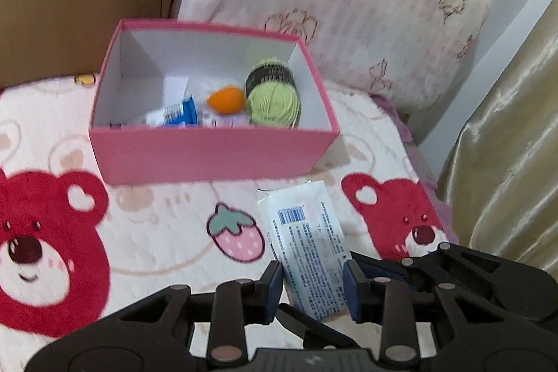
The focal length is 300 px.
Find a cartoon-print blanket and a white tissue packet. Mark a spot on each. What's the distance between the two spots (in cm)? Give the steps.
Cartoon-print blanket: pixel (80, 248), depth ≈ 26.0 cm
White tissue packet: pixel (307, 241), depth ≈ 16.3 cm
Difference across the image ≈ 26.5 cm
Depth difference = 26.0 - 16.3 = 9.7 cm
Straight-line distance = sqrt(difference across the image^2 + depth difference^2) = sqrt(26.5^2 + 9.7^2) = 28.2 cm
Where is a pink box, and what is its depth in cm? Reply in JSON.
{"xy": [150, 62], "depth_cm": 37.9}
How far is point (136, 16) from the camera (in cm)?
31.7
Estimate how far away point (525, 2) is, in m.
0.609
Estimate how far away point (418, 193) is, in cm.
52.0
